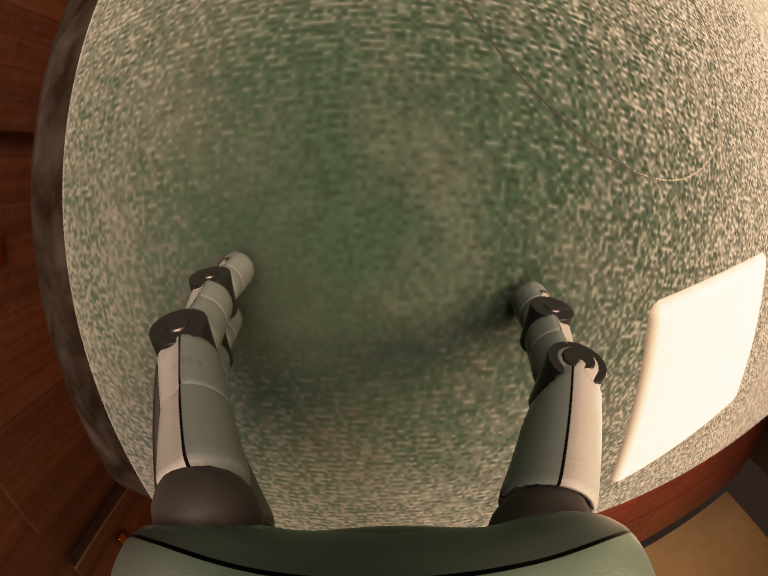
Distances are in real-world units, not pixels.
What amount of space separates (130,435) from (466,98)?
300 millimetres

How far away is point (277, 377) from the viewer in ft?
0.48

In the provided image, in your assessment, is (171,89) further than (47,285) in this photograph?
No

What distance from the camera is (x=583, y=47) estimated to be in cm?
10.3

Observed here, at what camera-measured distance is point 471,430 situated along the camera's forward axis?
0.16 meters

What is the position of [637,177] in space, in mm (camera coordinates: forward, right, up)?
(122, 137, 60)

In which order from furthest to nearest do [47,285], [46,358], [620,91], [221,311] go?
[46,358] → [47,285] → [620,91] → [221,311]

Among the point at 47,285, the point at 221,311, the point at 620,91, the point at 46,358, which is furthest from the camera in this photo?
the point at 46,358

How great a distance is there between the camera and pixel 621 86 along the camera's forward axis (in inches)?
4.26

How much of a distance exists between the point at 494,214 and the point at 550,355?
0.230 feet

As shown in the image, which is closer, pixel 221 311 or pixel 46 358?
pixel 221 311

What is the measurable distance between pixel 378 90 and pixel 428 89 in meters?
0.02

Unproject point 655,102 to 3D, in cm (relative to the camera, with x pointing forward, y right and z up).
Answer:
(10.9, 15.9, 10.9)

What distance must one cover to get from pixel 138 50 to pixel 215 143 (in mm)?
90

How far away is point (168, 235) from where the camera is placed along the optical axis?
0.12 metres

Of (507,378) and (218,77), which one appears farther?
(507,378)

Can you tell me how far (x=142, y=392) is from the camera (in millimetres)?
149

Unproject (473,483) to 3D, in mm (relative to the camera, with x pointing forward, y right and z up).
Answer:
(171, 59, -129)

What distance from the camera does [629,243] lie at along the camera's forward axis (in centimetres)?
13.1

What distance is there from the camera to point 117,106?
104 mm

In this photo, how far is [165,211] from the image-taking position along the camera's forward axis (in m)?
0.12

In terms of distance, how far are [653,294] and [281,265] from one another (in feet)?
0.69

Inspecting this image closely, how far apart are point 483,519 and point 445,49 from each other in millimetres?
298
